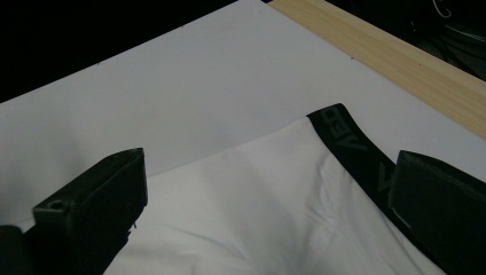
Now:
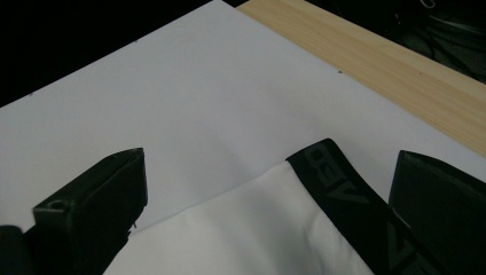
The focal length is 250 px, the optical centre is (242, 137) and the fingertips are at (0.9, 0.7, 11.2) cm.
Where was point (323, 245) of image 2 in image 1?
[331, 175]
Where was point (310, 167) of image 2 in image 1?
[324, 123]
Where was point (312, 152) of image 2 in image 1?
[326, 112]
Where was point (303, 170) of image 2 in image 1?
[318, 124]
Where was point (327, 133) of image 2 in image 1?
[338, 101]
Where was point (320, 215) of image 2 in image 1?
[330, 156]
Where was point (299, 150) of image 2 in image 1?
[316, 110]
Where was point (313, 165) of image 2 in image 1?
[327, 121]
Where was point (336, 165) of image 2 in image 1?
[344, 123]
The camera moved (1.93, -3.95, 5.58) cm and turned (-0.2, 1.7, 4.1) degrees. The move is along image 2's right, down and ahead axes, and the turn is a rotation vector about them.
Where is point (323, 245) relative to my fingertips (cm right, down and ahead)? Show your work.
Match in image 1: (331, 175)
Lens distortion: small
Without the rotation = (331, 175) rotated by (0.2, -1.7, -4.1) degrees = (325, 168)
Shift in y = 168 - 245 = -77 px
Pixels from centre = 168 - 137 = 31 px
Depth = (focal length · move down - pixels from centre · move ahead) / shift = (250 · (-3.95) - 31 · 5.58) / (-77) = (-987.5 - 172.98) / (-77) = -1160.48 / (-77) = 15.1 cm
Right of the camera = (x - centre x) · depth / focal length = (323 - 242) · 15.1 / 250 = 4.9 cm
Down from the camera = (y - centre y) · depth / focal length = (245 - 137) · 15.1 / 250 = 6.5 cm
Offset = (right, down, depth) - fingertips = (4.9, 6.5, 15.1) - (0.9, 0.7, 11.2) = (4.0, 5.8, 3.9) cm
Between the fingers? no
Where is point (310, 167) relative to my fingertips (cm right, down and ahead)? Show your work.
Match in image 1: (324, 123)
Lens distortion: small
Without the rotation = (324, 123) rotated by (0.2, -1.7, -4.1) degrees = (315, 117)
Shift in y = 117 - 167 = -50 px
Pixels from centre = 117 - 137 = -20 px
Depth = (focal length · move down - pixels from centre · move ahead) / shift = (250 · (-3.95) - (-20) · 5.58) / (-50) = (-987.5 - (-111.6)) / (-50) = -875.9 / (-50) = 17.5 cm
Right of the camera = (x - centre x) · depth / focal length = (310 - 242) · 17.5 / 250 = 4.8 cm
Down from the camera = (y - centre y) · depth / focal length = (167 - 137) · 17.5 / 250 = 2.1 cm
Offset = (right, down, depth) - fingertips = (4.8, 2.1, 17.5) - (0.9, 0.7, 11.2) = (3.9, 1.4, 6.3) cm
Between the fingers? no
